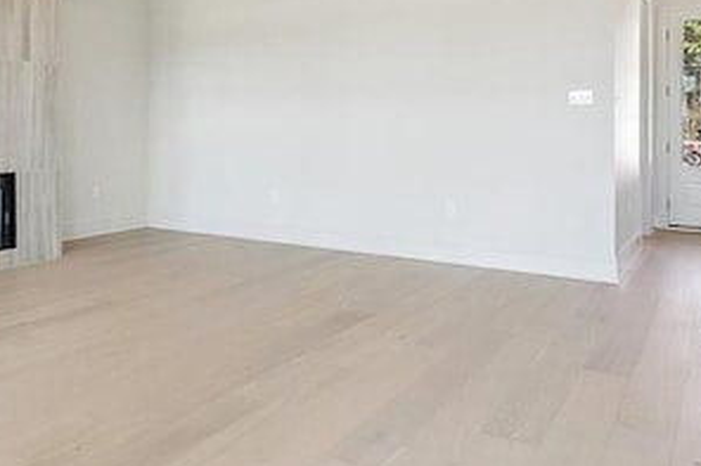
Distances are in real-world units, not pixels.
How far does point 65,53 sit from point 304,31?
2.28 metres

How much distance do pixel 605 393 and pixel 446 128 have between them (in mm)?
2928

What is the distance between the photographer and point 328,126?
20.2 ft

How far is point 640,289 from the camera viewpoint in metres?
5.17

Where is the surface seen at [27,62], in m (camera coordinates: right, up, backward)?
(-2.56, 1.34, -4.95)

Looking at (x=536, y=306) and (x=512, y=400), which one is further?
(x=536, y=306)

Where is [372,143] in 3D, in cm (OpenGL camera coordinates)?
(16, 78, -597)

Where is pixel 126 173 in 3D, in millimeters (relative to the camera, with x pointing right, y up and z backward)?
(-2332, 604, -6851)

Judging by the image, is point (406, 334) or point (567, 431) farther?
point (406, 334)

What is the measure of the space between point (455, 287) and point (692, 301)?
1.40m

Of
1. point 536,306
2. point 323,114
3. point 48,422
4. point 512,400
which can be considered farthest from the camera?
point 323,114

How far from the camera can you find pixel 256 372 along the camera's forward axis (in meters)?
3.12

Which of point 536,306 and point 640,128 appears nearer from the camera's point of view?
point 536,306

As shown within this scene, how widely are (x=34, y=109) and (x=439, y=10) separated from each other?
3.38 meters

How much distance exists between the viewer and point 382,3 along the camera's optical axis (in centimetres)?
579

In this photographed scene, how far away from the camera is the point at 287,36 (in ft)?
20.4

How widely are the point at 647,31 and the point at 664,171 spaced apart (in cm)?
155

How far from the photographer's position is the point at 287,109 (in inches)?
248

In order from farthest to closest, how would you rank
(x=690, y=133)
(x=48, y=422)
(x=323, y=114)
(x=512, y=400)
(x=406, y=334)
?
(x=690, y=133), (x=323, y=114), (x=406, y=334), (x=512, y=400), (x=48, y=422)

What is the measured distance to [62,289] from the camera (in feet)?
14.4

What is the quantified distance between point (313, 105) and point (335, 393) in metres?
3.71

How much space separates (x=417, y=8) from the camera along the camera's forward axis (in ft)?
18.6

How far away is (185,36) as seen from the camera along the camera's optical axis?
6741mm
